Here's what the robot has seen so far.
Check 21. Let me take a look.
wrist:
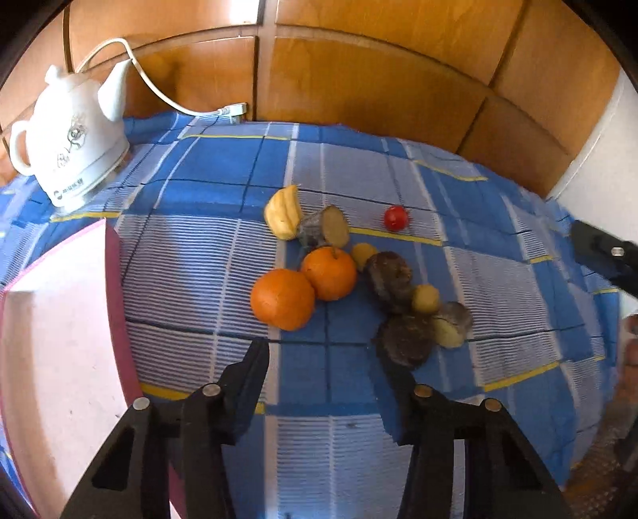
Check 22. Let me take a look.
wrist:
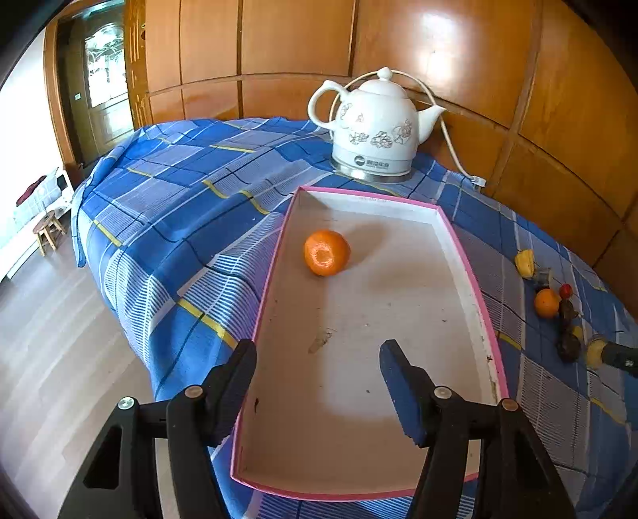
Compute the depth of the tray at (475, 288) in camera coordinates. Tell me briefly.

Roughly 20 centimeters.

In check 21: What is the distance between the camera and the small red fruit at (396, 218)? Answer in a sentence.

The small red fruit at (396, 218) sits about 22 centimeters away.

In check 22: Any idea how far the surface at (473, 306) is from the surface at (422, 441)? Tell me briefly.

18 centimeters

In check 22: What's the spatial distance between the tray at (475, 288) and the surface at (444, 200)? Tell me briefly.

About 22 centimeters.

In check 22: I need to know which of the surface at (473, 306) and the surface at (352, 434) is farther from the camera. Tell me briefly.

The surface at (473, 306).

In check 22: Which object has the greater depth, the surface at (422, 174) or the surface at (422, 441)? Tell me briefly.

Probably the surface at (422, 174).

